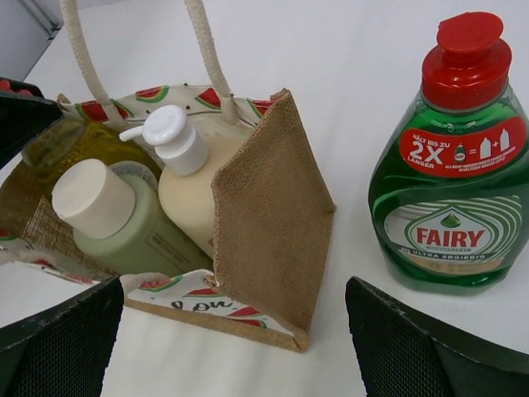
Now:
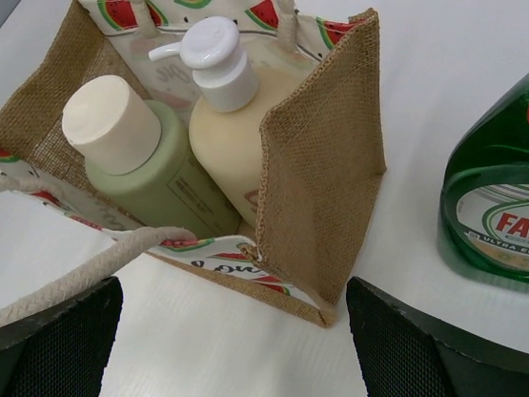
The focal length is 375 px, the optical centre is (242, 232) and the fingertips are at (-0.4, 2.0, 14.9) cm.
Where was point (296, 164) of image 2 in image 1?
[250, 211]
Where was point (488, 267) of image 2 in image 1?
[427, 277]
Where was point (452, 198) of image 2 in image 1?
[379, 222]
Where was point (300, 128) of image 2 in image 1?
[246, 181]
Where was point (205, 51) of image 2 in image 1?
[162, 131]
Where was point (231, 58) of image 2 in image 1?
[183, 134]
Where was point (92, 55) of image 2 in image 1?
[72, 146]
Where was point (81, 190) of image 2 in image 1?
[70, 257]
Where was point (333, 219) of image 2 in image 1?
[292, 255]
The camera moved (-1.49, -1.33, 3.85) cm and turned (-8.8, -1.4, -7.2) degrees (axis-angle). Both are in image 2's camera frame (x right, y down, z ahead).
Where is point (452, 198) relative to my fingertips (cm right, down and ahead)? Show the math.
Same point in image 1: (379, 222)
Lens distortion: small
With the camera's turn undone = (379, 222) rotated by (8.8, 1.4, 7.2) degrees = (395, 182)
Disparity in x = 395 - 452 = -57 px
Pixels from centre = 395 - 242 = 153 px
Depth = (focal length * move right - pixels from centre * move ahead) / disparity = (375 * (-1.49) - 153 * 3.85) / (-57) = (-558.75 - 589.05) / (-57) = -1147.8 / (-57) = 20.1 cm
Right of the camera ~ 11.4 cm
Down from the camera ~ -1.8 cm
From the fingertips = (right, down, depth) - fingertips = (11.4, -1.8, 20.1) - (-0.4, 2.0, 14.9) = (11.8, -3.8, 5.2) cm
Is that point where the fingertips would close? no
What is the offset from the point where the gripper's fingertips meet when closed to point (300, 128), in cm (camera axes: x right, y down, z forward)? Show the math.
Same point in image 1: (246, 181)
Lens distortion: small
With the camera's turn undone = (246, 181) rotated by (8.8, 1.4, 7.2) degrees = (266, 122)
Disparity in x = 266 - 300 = -34 px
Pixels from centre = 266 - 242 = 24 px
Depth = (focal length * move right - pixels from centre * move ahead) / disparity = (375 * (-1.49) - 24 * 3.85) / (-34) = (-558.75 - 92.4) / (-34) = -651.15 / (-34) = 19.2 cm
Right of the camera = (x - centre x) * depth / focal length = (300 - 242) * 19.2 / 375 = 3.0 cm
Down from the camera = (y - centre y) * depth / focal length = (128 - 232) * 19.2 / 375 = -5.3 cm
From the fingertips = (right, down, depth) - fingertips = (3.0, -5.3, 19.2) - (-0.4, 2.0, 14.9) = (3.4, -7.3, 4.3) cm
Is that point where the fingertips would close? no
